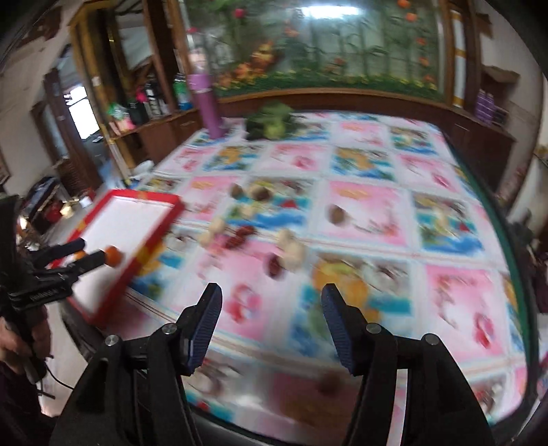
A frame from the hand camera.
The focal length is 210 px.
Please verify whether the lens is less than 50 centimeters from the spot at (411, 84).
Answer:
no
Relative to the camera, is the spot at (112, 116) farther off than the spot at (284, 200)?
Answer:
yes
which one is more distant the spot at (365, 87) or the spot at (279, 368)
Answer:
the spot at (365, 87)
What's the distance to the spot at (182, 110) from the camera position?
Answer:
131.9 centimeters
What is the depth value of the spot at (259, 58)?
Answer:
99.4 centimeters
